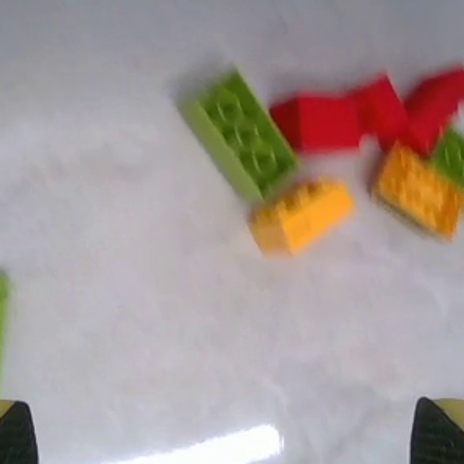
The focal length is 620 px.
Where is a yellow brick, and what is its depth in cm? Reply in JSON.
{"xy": [409, 185], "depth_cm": 36.9}
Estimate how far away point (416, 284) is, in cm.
38.8
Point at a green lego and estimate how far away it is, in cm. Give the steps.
Pixel: (229, 119)
Endpoints: (207, 87), (276, 190)
Span in pixels = √((276 - 207)² + (190 - 87)²) = 124 px
Physical span ≈ 6.4 cm
Distance = focal length × physical span / span in pixels = 620 × 6.4 / 124 = 32.0 cm
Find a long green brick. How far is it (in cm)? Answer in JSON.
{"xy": [458, 159], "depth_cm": 38.5}
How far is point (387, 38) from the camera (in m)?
0.397
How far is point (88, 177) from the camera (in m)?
0.303
